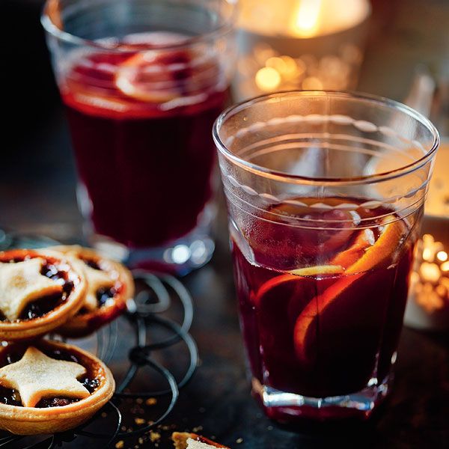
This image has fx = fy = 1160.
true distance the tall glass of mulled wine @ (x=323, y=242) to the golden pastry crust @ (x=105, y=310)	11 cm
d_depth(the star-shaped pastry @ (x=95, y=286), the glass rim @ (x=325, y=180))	9 cm
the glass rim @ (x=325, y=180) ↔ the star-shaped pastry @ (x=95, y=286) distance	13 cm
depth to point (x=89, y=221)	56 cm
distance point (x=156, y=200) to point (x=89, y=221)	4 cm
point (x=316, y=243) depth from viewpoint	41 cm
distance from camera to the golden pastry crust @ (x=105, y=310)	47 cm
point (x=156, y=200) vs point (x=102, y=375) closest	point (x=102, y=375)
